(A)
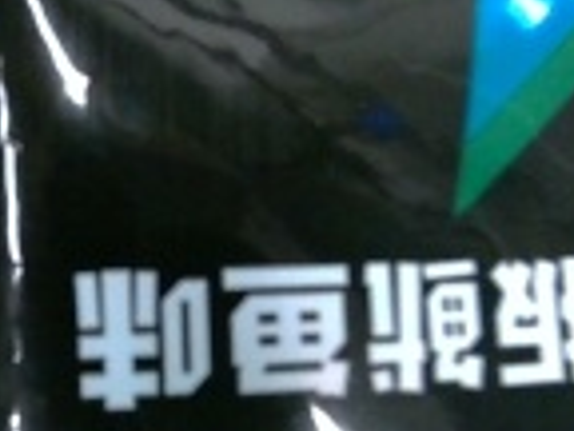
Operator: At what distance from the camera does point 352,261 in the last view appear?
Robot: roughly 5.8 cm
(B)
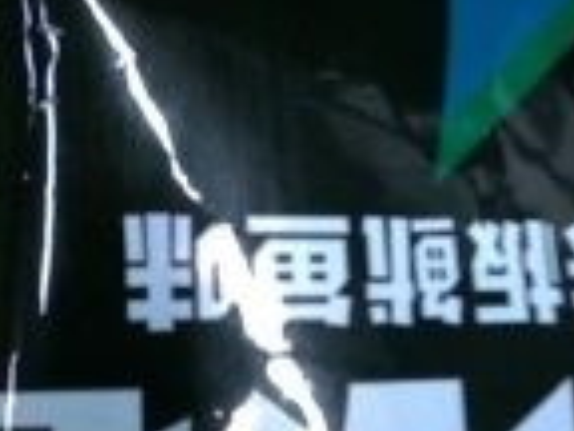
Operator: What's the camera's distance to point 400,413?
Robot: roughly 6.3 cm
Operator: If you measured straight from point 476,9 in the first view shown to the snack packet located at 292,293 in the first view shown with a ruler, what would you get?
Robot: roughly 2.2 cm
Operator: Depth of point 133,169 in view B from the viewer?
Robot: roughly 5.9 cm
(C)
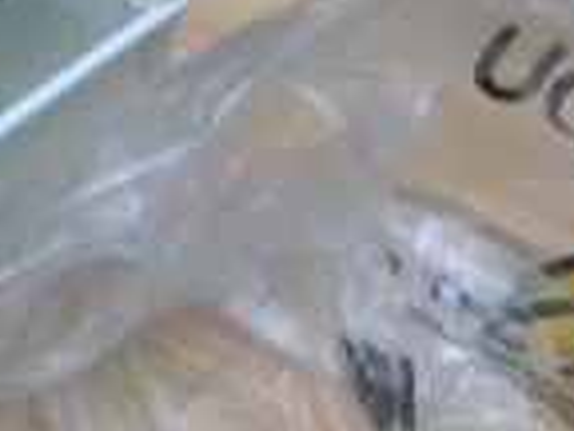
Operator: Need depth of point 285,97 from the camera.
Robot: roughly 24.2 cm
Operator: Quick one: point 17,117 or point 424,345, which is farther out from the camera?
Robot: point 424,345
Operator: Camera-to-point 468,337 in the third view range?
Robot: roughly 29.1 cm
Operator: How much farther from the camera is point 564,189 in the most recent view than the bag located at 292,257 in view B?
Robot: 26.6 cm
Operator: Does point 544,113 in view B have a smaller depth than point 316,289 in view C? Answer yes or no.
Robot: yes
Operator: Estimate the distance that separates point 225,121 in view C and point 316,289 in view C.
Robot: roughly 9.0 cm
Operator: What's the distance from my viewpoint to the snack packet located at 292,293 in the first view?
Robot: roughly 5.7 cm
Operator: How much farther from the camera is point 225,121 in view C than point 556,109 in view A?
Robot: 15.6 cm
